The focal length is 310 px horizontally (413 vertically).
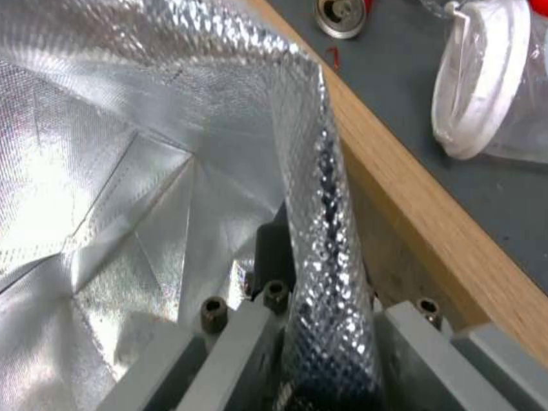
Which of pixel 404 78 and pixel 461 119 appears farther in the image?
pixel 404 78

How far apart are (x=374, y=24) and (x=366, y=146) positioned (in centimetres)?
12.9

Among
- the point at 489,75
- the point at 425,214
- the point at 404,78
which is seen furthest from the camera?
the point at 404,78

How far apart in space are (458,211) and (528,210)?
48 millimetres

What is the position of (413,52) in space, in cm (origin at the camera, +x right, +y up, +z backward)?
(13.5, 11.2, -30.3)

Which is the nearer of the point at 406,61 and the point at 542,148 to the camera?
the point at 542,148

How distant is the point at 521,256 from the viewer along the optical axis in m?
0.209

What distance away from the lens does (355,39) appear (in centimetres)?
31.7

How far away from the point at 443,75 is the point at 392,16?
0.118 metres

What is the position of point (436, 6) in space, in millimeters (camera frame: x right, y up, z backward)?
(153, 141, -292)

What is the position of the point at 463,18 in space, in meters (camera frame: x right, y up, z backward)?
(0.128, 0.095, -0.209)

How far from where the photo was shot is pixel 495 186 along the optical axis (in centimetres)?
23.3

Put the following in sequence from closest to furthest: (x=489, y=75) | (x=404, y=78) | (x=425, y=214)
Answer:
(x=489, y=75) < (x=425, y=214) < (x=404, y=78)

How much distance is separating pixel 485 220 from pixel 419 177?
0.049 meters

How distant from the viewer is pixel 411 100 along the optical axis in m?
0.276

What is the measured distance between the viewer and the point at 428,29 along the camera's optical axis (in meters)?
0.317

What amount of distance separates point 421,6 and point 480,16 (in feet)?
0.512

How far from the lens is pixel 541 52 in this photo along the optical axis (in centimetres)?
18.4

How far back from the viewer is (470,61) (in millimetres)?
203

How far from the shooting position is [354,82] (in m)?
0.291

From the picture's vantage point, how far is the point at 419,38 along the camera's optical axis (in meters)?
0.312

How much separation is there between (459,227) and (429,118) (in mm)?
81
